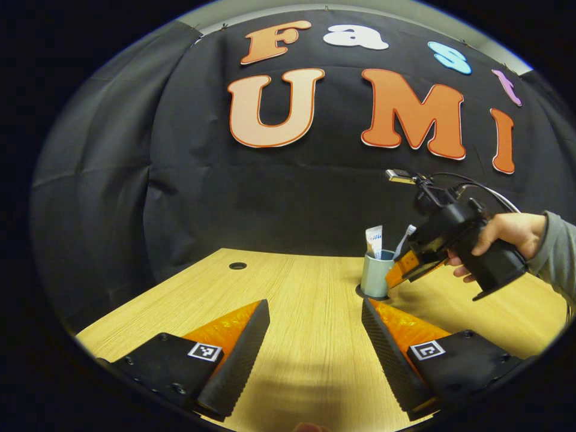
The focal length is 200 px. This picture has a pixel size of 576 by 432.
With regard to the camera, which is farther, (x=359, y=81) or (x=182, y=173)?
(x=182, y=173)

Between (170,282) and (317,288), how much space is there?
441 mm

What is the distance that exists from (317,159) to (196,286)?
0.556 m

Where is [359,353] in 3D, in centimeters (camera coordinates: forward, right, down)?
(23.4, 11.2, 27.0)

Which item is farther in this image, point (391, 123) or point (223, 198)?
point (223, 198)

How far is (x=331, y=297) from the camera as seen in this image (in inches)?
17.00

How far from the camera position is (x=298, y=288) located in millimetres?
480

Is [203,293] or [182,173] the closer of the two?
[203,293]

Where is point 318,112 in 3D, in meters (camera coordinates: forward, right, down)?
(0.507, 0.083, -0.363)

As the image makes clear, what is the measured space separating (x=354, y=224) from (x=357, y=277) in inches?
7.63

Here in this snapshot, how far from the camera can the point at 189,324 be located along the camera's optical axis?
305 mm

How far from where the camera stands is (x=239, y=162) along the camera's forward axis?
0.624 m

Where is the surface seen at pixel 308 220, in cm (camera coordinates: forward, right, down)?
(62.3, 6.7, 1.7)

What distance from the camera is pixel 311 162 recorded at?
562 millimetres

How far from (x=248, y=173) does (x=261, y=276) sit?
37.8 centimetres

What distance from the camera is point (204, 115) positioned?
0.585 m

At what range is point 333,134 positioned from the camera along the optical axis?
51.7cm

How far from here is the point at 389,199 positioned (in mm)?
540

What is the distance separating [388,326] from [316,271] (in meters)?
0.496

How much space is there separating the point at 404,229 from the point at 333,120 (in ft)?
1.516

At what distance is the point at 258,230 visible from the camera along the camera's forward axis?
67.5 centimetres
